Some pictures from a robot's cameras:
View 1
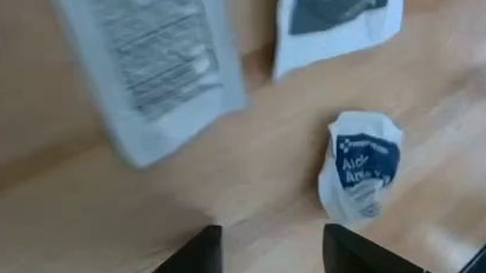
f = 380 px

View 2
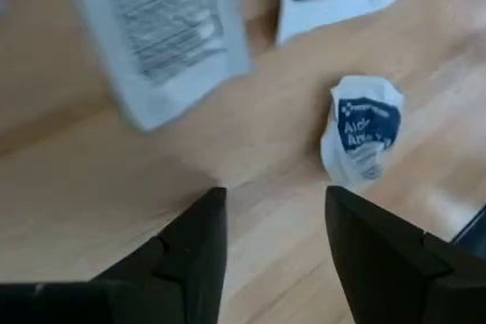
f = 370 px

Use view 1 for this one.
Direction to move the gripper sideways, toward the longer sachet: left.
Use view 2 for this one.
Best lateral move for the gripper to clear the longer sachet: right.
